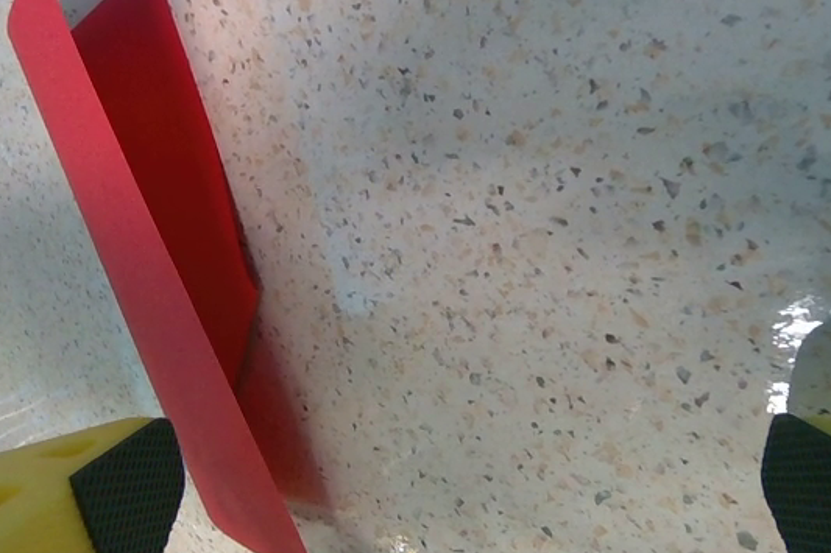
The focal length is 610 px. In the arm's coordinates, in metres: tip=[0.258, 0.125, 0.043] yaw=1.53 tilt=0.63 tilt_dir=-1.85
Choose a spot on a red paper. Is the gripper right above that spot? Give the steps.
Red paper: at (113, 81)
Spot straight below the gripper: (580, 346)
Gap right in the picture ~ -0.171 m
Gap up in the picture ~ 0.046 m
Picture right, in the arm's axes = (cos(yaw), sin(yaw)) = (cos(1.53), sin(1.53)) = (0.041, 0.999)
Picture up, in the arm's axes = (-sin(yaw), cos(yaw)) = (-0.999, 0.041)
Move = gap right * picture right + gap up * picture up = -0.171 * (0.041, 0.999) + 0.046 * (-0.999, 0.041) = (-0.053, -0.169) m
Goal = tip + move = (0.258, 0.125) + (-0.053, -0.169) = (0.205, -0.044) m
Distance to move = sqrt((-0.053)**2 + (-0.169)**2) = 0.177 m
Lined up (within 0.02 m)? 0.177 >= 0.02, so no
